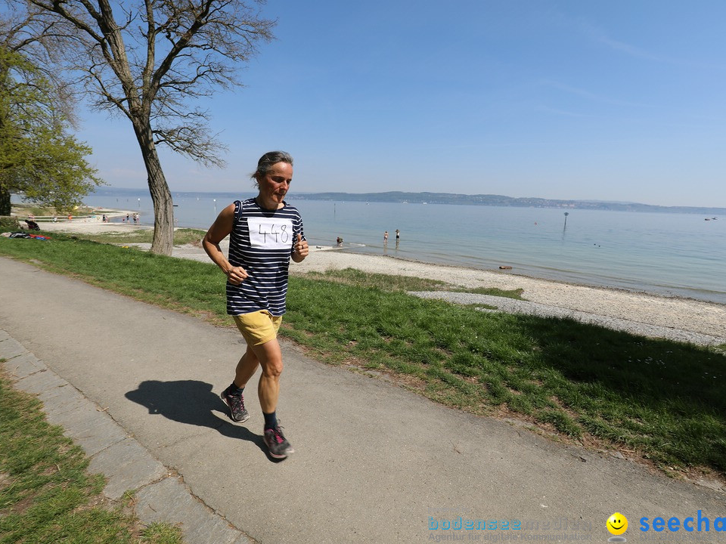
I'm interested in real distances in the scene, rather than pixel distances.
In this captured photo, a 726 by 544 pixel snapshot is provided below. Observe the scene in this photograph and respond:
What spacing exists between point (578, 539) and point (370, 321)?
4.15 metres

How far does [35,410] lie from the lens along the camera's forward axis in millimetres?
3364

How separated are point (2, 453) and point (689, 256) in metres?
50.0

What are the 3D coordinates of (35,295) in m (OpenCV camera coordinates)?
(-5.95, 0.43, 7.34)

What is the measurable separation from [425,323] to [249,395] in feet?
9.53

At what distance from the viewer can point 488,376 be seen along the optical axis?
4.33m

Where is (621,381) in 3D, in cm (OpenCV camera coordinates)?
(277, 118, 415)

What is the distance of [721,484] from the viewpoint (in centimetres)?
268

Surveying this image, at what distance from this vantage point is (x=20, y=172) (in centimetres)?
1767

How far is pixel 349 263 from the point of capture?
25095 mm

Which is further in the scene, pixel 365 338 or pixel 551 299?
pixel 551 299

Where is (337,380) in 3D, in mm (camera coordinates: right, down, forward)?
(-268, 1167, 4251)

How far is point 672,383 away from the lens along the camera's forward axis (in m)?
4.17

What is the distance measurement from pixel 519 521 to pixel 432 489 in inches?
21.5

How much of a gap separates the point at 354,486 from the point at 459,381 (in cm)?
196

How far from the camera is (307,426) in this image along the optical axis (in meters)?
3.32

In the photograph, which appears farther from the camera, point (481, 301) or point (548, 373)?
point (481, 301)

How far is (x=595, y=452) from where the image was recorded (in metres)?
3.07

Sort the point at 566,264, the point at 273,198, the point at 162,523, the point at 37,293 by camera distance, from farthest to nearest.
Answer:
1. the point at 566,264
2. the point at 37,293
3. the point at 273,198
4. the point at 162,523

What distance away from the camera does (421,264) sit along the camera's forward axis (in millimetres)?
26960

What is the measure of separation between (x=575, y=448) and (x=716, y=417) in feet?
4.98

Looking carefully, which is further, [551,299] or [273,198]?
[551,299]

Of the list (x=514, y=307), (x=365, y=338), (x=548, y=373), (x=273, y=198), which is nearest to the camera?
(x=273, y=198)
